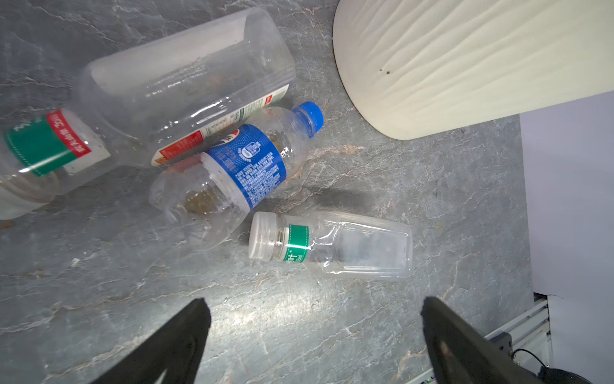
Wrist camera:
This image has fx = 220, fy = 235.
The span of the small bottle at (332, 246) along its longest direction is 161 mm.
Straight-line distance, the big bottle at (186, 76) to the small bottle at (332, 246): 167 mm.
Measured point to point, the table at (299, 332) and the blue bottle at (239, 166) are 180 mm apart.
